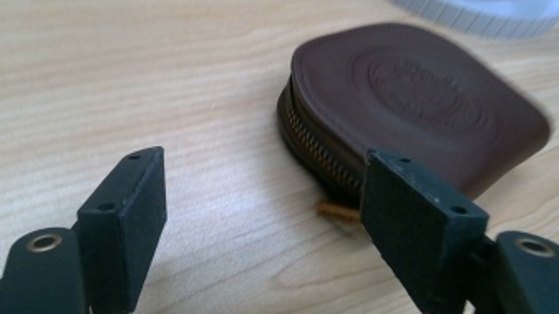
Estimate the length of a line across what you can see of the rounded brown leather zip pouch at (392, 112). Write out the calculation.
Actual size ≈ 10.9 cm
Opposite edges: (280, 120), (531, 103)
Size in the image = sqrt((531 - 280)^2 + (120 - 103)^2) = 252 px
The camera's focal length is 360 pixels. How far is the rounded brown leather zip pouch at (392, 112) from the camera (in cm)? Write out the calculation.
Distance from the camera = focal length * actual size / size in the image = 360 * 10.9 / 252 = 15.6 cm
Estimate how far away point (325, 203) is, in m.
0.140
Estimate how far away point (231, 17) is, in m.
0.206
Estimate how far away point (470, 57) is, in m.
0.169
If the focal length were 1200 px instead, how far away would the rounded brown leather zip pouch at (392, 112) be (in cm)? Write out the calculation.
Distance from the camera = focal length * actual size / size in the image = 1200 * 10.9 / 252 = 51.9 cm
